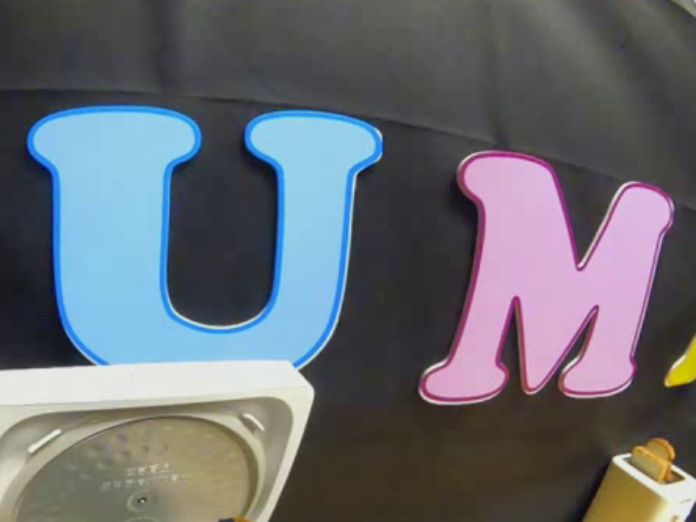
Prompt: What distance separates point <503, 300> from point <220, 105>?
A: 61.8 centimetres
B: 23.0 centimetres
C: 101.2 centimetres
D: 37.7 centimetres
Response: D

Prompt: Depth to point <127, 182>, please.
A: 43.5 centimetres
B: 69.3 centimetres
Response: A

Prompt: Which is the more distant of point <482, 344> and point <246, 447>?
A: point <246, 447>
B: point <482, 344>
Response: B

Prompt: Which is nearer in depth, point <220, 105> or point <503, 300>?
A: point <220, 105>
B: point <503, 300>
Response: A

